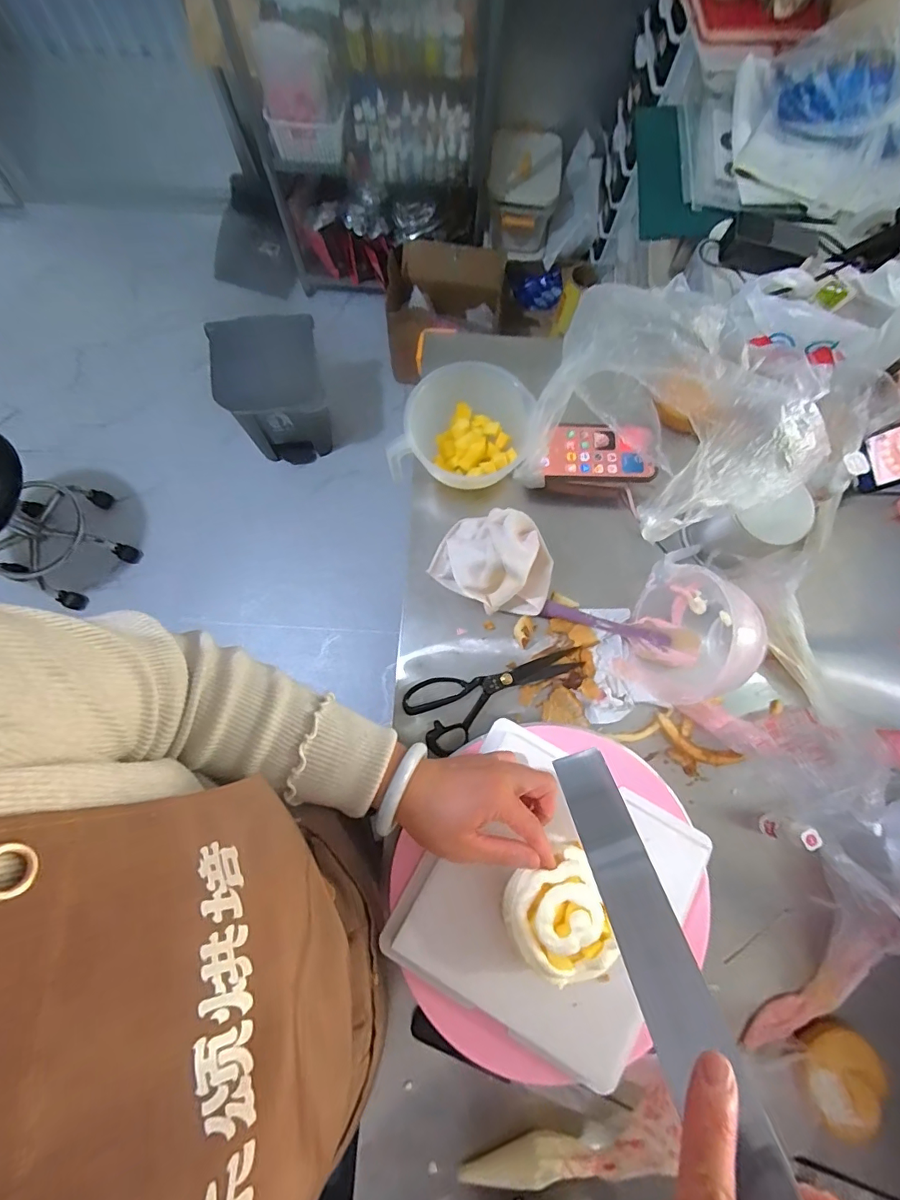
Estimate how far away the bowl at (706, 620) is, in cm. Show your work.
Endpoints: (669, 555), (669, 708)
Actual span: about 17.8 cm
Apparent span = 708 - 555 = 153 px
Focal length: about 490 px
Distance from the camera = focal length * actual span / apparent span = 490 * 17.8 / 153 = 57.0 cm
